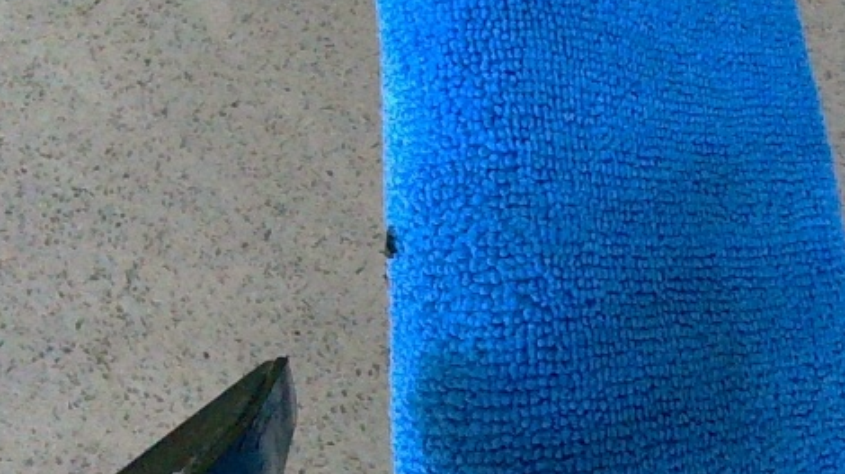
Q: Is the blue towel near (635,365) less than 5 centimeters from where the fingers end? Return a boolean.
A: true
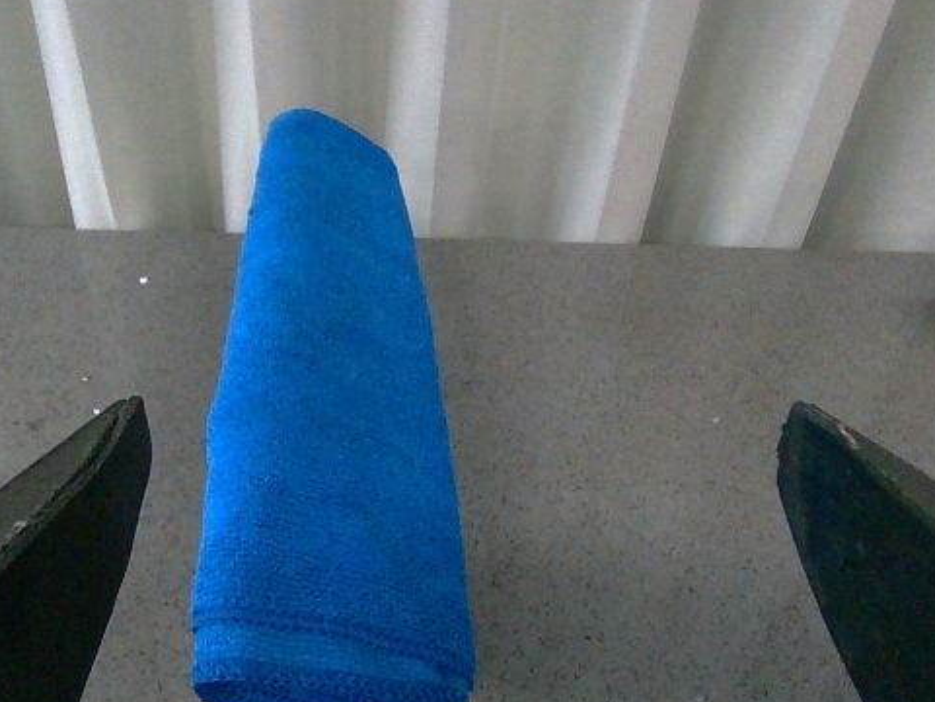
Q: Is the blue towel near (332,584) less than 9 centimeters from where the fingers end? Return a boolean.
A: false
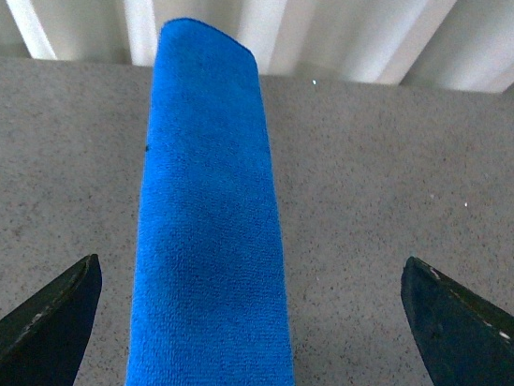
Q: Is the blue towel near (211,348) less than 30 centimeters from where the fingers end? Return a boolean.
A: true
